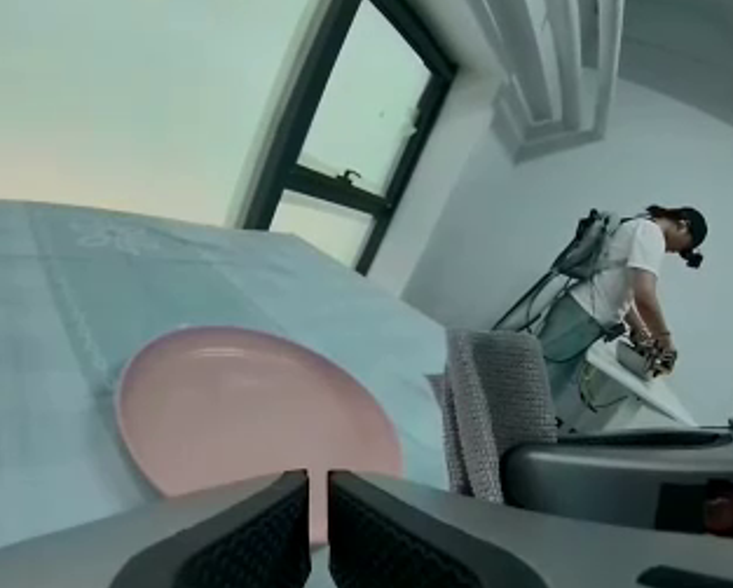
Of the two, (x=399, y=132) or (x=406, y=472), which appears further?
(x=399, y=132)

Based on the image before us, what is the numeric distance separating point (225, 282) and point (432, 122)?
158.0 cm

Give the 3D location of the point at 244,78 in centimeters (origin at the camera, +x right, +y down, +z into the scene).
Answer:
(-37.1, -69.3, 98.3)

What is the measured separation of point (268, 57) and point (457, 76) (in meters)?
1.10

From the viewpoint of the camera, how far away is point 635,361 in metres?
1.45

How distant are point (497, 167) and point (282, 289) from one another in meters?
1.92

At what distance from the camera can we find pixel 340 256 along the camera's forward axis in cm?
178.8

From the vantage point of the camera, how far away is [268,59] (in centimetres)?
100.7

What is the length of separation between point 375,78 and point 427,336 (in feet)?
3.91

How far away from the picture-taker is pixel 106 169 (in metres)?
0.80

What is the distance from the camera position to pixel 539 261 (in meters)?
2.25

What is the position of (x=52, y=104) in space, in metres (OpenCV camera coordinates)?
(-0.754, -0.478, 0.607)

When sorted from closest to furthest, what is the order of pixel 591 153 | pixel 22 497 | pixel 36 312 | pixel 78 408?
pixel 22 497 < pixel 78 408 < pixel 36 312 < pixel 591 153

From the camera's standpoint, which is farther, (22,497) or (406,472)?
(406,472)

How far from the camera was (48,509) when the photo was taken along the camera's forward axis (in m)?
0.14

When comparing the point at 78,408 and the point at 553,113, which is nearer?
the point at 78,408

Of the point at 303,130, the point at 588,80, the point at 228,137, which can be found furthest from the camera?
the point at 588,80

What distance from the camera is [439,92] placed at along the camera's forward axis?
168.5cm

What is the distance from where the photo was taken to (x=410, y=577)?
0.217 feet

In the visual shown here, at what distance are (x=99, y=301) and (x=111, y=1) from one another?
2.727ft

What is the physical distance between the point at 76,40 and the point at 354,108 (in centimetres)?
103.0

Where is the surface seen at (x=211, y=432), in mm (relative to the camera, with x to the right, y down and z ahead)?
(-129, 119, 272)

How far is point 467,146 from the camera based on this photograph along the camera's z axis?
1.70 meters
